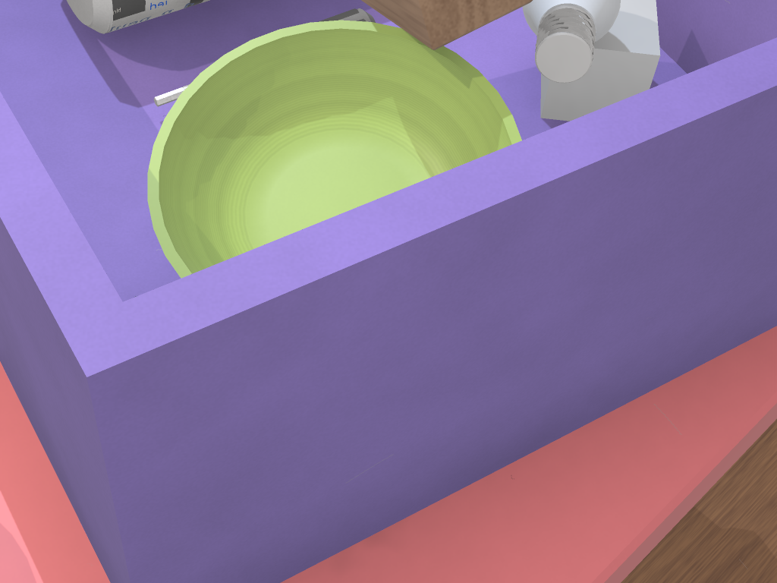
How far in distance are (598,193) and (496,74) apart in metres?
0.183

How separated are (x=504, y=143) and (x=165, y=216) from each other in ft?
0.306

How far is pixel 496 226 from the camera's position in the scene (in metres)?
0.242

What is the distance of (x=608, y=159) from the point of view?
24.6cm

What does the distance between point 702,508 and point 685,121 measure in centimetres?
113.2

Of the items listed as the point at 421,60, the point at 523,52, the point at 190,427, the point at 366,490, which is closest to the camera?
the point at 190,427

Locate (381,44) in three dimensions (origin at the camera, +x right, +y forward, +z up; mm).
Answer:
(-2, 356, 70)

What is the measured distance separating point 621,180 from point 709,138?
23 millimetres

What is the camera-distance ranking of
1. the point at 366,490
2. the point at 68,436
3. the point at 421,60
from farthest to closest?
the point at 421,60 > the point at 366,490 > the point at 68,436

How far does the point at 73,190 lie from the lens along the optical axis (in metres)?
0.383

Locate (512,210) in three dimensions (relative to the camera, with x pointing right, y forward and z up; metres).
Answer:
(0.024, 0.241, 0.016)

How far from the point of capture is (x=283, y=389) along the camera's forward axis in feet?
0.800

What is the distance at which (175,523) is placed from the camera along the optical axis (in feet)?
0.855

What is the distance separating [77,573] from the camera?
314 millimetres

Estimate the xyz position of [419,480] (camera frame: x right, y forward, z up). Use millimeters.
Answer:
(8, 314, -47)

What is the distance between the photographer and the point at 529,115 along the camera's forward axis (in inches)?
16.45

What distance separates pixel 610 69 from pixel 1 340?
0.205 metres

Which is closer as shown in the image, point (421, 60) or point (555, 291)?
point (555, 291)

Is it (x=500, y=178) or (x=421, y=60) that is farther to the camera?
(x=421, y=60)

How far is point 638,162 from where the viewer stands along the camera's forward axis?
254mm

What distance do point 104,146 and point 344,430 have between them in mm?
166

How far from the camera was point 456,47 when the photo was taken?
17.16 inches
